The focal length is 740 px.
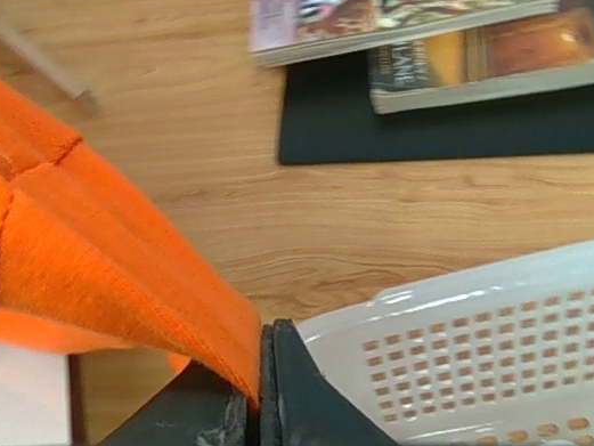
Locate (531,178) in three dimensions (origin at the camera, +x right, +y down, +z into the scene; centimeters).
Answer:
(14.4, -2.7, 46.2)

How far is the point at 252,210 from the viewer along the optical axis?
0.488 metres

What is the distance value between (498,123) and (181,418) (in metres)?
0.425

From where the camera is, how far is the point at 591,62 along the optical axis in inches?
18.13

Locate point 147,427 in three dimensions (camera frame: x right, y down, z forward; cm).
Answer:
(-1.9, 2.5, 8.9)

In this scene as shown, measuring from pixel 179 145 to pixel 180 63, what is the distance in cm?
7.6

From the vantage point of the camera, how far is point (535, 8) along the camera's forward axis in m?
0.480

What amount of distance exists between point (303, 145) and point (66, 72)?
0.631 feet

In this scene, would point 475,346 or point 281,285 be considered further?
point 281,285

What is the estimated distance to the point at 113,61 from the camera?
0.577m

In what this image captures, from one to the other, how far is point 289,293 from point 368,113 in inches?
5.47

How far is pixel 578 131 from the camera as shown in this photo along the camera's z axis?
18.40 inches

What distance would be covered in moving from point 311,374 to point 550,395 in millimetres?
303

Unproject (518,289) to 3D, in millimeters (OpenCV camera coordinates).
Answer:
(96, 29, 323)

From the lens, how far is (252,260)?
471 millimetres

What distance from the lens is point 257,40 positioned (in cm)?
51.2

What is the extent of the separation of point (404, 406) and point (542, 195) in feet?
0.554

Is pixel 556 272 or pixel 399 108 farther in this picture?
pixel 399 108

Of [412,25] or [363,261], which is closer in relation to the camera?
[363,261]

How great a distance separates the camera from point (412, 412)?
37.3 cm

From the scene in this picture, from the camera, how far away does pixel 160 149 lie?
1.726ft

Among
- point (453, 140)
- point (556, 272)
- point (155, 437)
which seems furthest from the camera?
point (453, 140)

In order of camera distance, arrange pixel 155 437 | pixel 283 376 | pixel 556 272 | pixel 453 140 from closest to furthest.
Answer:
pixel 155 437 → pixel 283 376 → pixel 556 272 → pixel 453 140
